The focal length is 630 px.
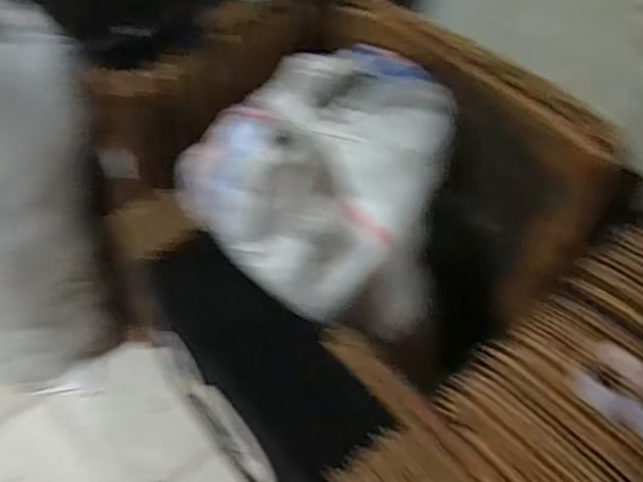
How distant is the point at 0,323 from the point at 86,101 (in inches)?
27.86

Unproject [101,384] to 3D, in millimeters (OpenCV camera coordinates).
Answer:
(-577, 377, 1646)

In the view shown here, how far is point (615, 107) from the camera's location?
1.29 meters

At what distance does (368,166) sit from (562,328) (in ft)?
1.34

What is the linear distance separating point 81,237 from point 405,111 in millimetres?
875

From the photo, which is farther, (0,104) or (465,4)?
(465,4)

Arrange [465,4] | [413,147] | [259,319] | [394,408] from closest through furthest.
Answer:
[394,408] < [413,147] < [259,319] < [465,4]

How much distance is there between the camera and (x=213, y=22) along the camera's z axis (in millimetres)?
1241

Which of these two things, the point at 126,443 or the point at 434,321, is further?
the point at 126,443

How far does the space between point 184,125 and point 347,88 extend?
0.38 meters

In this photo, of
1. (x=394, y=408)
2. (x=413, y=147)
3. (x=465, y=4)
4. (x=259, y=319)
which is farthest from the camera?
(x=465, y=4)

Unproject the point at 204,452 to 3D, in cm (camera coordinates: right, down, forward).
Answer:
(-27.9, 50.6, 150.1)

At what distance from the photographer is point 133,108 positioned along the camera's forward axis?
1256 mm

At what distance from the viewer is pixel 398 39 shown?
1165 millimetres

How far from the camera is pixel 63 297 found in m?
1.61

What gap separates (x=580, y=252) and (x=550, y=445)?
345 mm

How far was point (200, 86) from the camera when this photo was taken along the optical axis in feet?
4.15

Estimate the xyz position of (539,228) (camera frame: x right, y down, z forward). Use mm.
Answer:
(378, -22, 1092)

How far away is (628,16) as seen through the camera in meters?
1.22

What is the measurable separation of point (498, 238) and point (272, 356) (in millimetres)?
466

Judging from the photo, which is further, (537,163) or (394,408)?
(537,163)

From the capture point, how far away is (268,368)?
1.14 m

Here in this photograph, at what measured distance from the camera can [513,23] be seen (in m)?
1.44
